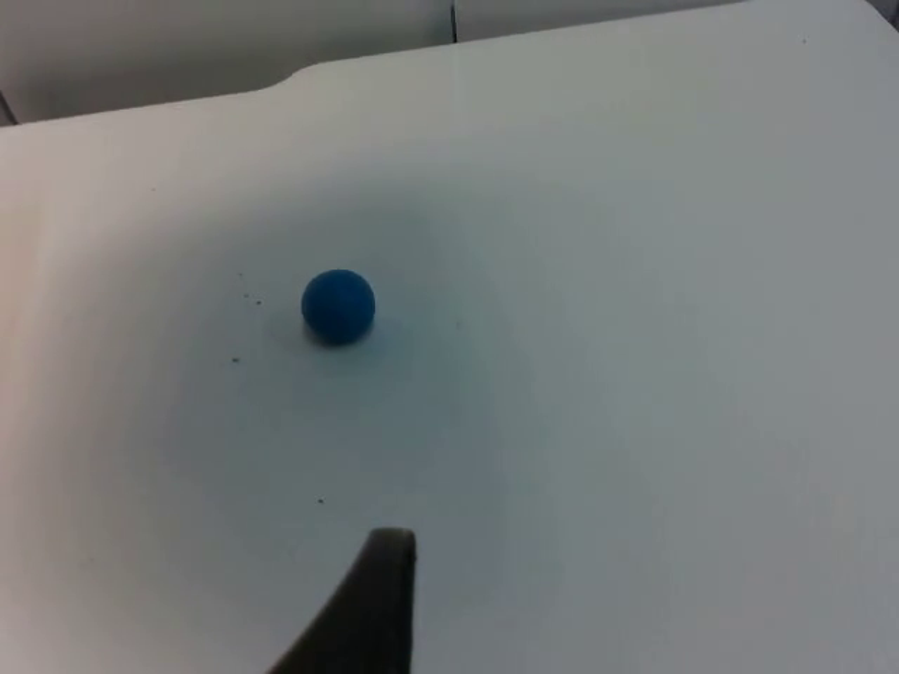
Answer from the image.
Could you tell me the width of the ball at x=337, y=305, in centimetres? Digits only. 4.4
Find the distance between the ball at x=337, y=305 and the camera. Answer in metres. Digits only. 0.495
